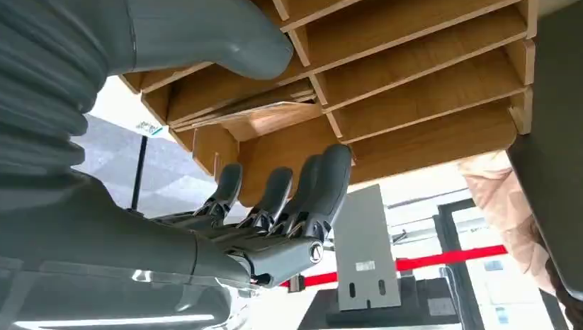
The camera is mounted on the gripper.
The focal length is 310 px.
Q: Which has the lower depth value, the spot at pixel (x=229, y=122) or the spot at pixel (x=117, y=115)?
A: spot at pixel (x=229, y=122)
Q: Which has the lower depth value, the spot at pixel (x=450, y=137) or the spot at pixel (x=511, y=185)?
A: spot at pixel (x=450, y=137)
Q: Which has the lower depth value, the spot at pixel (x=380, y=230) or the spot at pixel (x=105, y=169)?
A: spot at pixel (x=380, y=230)
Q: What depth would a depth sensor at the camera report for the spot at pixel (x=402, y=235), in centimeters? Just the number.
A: 366.0
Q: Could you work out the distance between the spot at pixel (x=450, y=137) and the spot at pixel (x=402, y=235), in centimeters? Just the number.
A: 378.2
